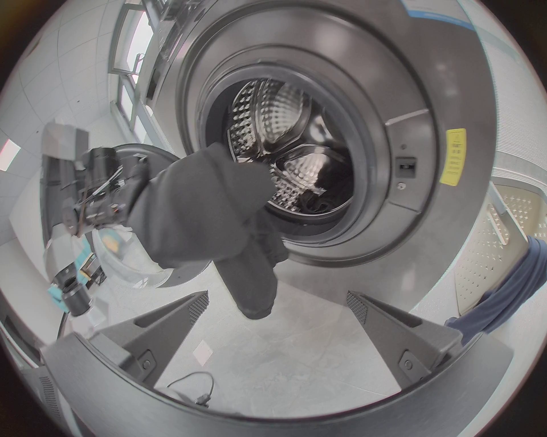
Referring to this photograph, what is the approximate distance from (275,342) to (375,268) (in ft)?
1.335

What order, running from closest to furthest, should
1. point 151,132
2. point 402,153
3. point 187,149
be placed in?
point 402,153 → point 187,149 → point 151,132

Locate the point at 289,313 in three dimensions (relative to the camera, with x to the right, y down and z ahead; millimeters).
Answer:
(55, 338, 465)

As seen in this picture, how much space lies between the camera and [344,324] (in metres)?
0.369

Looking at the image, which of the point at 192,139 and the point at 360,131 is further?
the point at 192,139

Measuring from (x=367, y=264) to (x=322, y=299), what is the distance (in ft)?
1.020

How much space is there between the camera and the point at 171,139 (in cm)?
31.1

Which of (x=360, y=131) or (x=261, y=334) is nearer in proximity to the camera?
(x=360, y=131)

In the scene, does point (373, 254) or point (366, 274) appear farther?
point (366, 274)

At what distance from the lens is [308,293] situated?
0.499m

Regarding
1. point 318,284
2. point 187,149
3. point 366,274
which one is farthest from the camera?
point 318,284

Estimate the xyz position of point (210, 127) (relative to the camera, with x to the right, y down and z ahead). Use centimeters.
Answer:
(-11.6, -16.8, 23.3)

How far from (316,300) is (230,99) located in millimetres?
603

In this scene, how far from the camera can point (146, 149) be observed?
0.250 metres

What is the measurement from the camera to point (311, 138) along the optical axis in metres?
0.411

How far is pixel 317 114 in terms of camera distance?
0.343 metres

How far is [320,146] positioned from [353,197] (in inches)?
12.23

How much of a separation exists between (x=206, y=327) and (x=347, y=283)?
0.596 meters

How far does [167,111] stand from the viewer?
239 millimetres

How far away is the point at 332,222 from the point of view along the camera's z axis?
0.886 feet

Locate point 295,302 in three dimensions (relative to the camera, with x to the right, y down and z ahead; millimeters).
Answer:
(79, 308, 490)

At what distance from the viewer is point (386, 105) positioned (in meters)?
0.088

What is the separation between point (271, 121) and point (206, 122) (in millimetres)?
313
